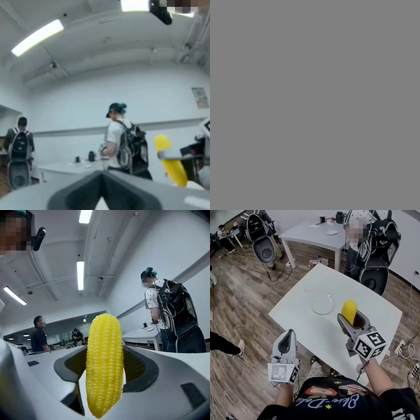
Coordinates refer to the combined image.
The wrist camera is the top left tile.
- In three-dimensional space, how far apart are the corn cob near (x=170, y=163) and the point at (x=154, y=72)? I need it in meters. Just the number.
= 2.48
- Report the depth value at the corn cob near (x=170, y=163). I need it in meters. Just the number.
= 0.17
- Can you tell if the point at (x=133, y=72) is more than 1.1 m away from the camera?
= Yep
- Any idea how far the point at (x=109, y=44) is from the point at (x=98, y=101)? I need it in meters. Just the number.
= 1.40
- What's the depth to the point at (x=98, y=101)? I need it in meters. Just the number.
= 2.19
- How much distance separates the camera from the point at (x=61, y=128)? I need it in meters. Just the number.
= 2.15
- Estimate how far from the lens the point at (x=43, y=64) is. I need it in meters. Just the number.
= 2.36
